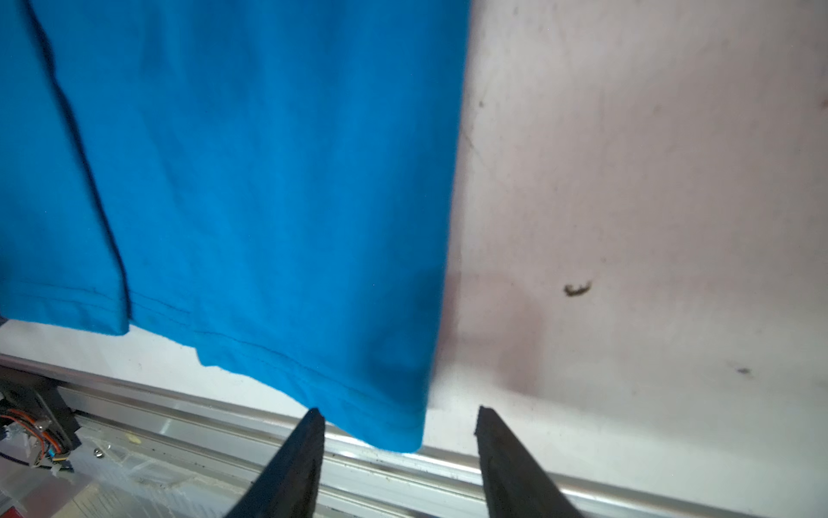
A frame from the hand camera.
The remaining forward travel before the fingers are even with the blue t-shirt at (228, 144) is 4 centimetres.
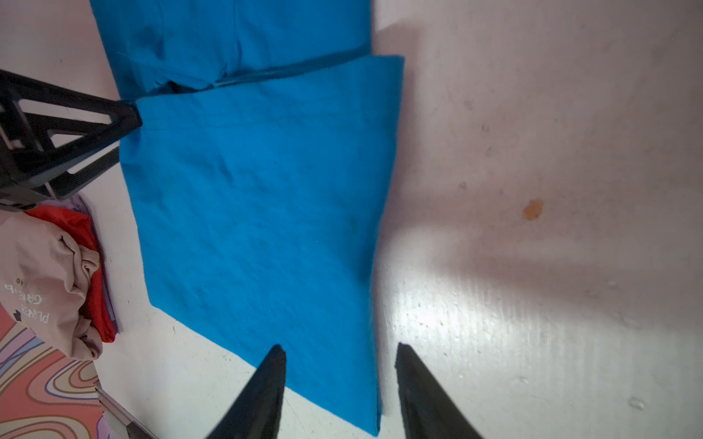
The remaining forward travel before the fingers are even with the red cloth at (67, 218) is 25 centimetres.
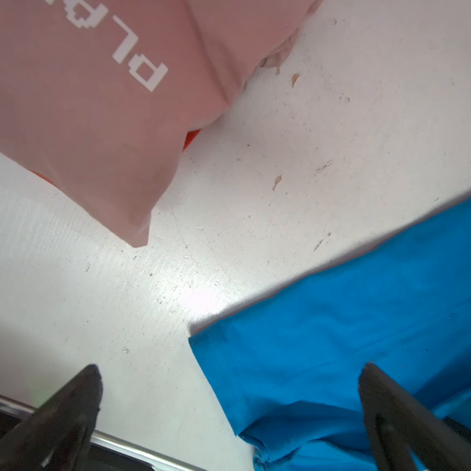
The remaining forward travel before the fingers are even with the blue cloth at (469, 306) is 11 centimetres.
